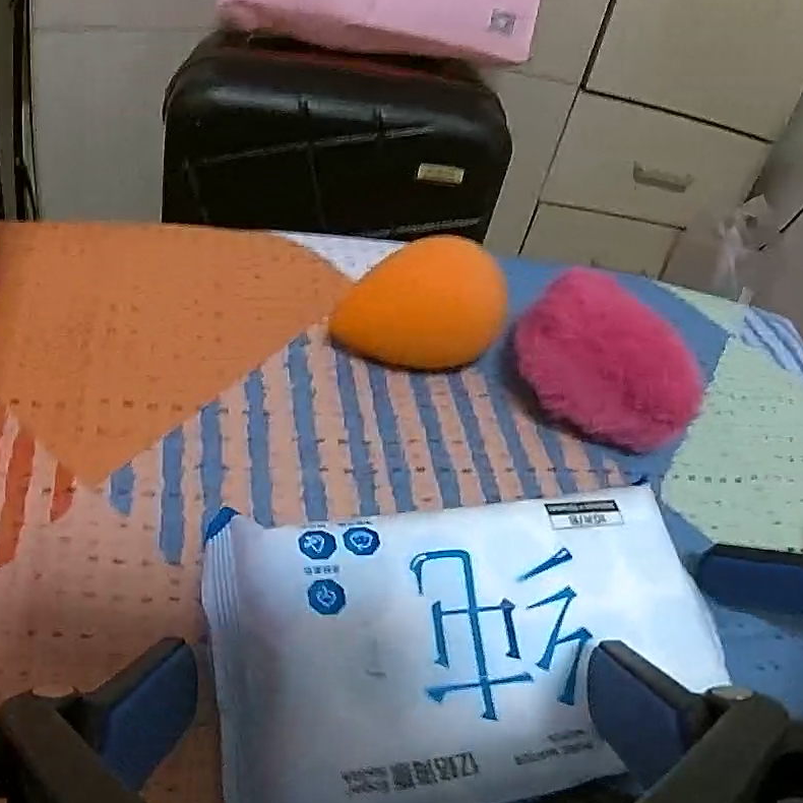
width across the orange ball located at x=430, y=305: 47 mm
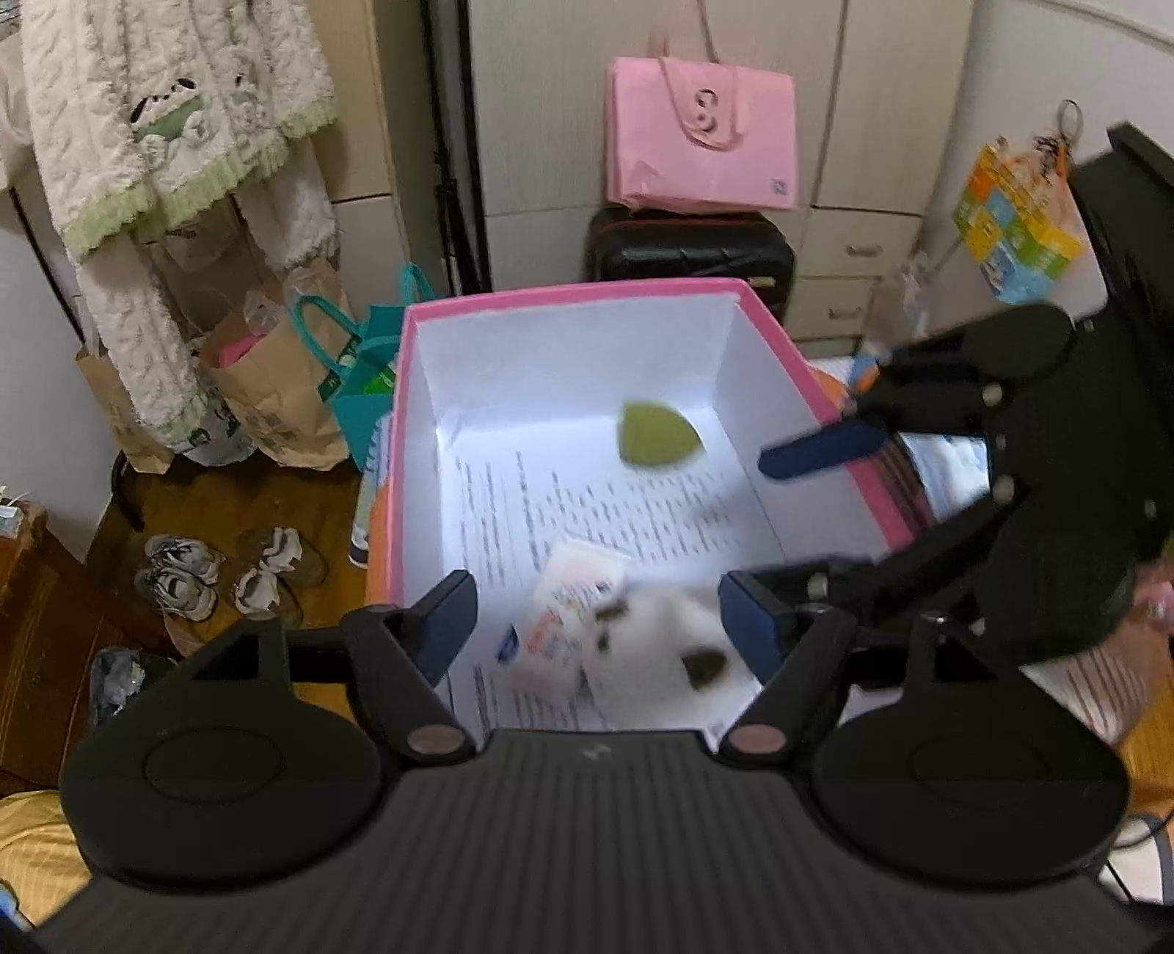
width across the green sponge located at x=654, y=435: 53 mm
